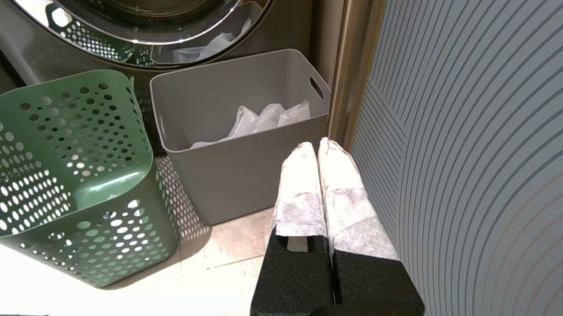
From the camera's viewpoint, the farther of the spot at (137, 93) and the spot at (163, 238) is the spot at (137, 93).
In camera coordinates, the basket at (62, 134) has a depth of 0.73 metres.
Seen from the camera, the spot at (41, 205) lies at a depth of 0.67 metres.
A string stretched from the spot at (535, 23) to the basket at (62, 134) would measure 0.85 metres.
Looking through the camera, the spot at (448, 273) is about 0.35 metres away.
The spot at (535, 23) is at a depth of 0.21 metres.
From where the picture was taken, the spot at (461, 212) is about 0.31 metres away.
